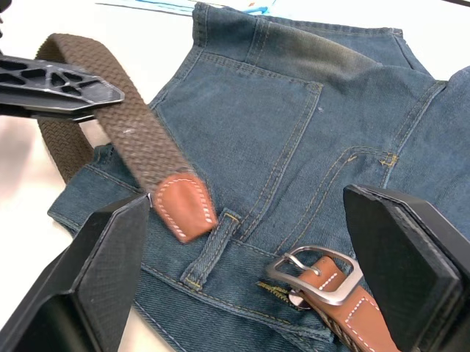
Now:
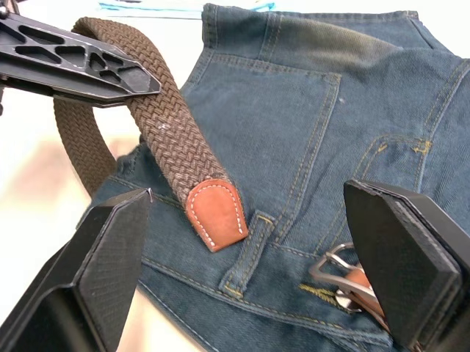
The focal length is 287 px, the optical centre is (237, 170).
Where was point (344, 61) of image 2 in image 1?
[326, 72]
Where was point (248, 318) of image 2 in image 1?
[205, 310]
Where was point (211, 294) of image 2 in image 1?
[173, 285]
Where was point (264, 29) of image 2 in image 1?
[252, 33]
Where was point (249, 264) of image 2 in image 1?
[211, 258]
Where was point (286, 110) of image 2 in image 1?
[265, 114]
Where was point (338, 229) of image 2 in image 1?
[300, 232]
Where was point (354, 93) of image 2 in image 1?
[332, 103]
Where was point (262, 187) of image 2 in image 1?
[233, 186]
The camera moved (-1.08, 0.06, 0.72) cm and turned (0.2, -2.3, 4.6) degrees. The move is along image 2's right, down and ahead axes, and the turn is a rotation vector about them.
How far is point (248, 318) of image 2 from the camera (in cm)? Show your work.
In image 1: (205, 310)
Lens distortion: small
Corrected for the turn = (205, 310) rotated by (-0.2, 2.3, -4.6) degrees = (228, 312)
Disparity in x = 228 - 248 = -20 px
Pixels from centre = 228 - 237 = -9 px
Depth = (focal length * move right - pixels from centre * move ahead) / disparity = (287 * (-1.08) - (-9) * 0.72) / (-20) = (-309.96 - (-6.48)) / (-20) = -303.48 / (-20) = 15.2 cm
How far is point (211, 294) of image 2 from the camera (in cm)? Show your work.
In image 1: (173, 285)
Lens distortion: small
Corrected for the turn = (173, 285) rotated by (-0.2, 2.3, -4.6) degrees = (194, 290)
Disparity in x = 194 - 211 = -17 px
Pixels from centre = 194 - 237 = -43 px
Depth = (focal length * move right - pixels from centre * move ahead) / disparity = (287 * (-1.08) - (-43) * 0.72) / (-17) = (-309.96 - (-30.96)) / (-17) = -279 / (-17) = 16.4 cm
